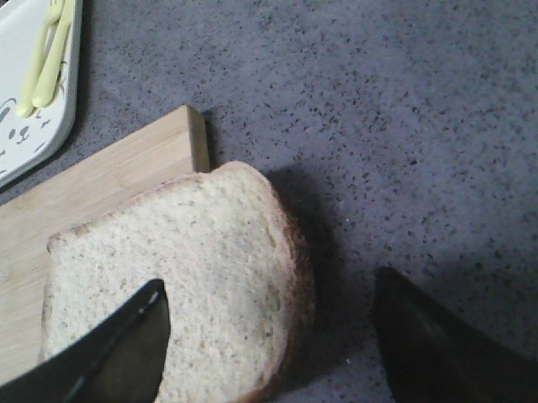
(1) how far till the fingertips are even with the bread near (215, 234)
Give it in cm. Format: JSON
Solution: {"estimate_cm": 5.8}
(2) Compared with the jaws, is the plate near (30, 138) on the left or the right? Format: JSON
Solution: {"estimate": "left"}
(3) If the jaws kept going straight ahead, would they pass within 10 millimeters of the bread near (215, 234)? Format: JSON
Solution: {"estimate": false}
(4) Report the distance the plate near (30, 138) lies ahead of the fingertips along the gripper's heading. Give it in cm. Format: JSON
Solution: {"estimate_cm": 24.1}
